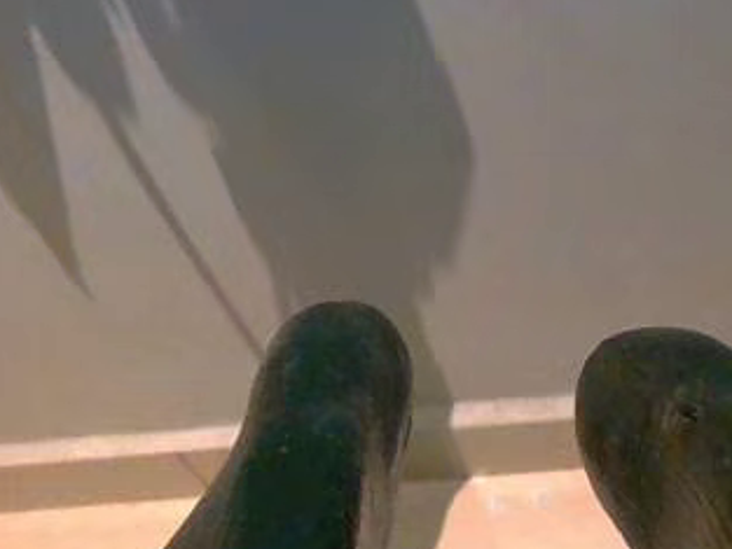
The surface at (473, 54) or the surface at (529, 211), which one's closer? That's the surface at (473, 54).
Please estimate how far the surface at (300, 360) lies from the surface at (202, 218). About 19.3in apart.
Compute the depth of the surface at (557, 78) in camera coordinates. It's roughly 18.2in from the lens.
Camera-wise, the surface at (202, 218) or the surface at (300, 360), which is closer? That would be the surface at (300, 360).
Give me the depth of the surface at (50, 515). 33.2in, roughly.
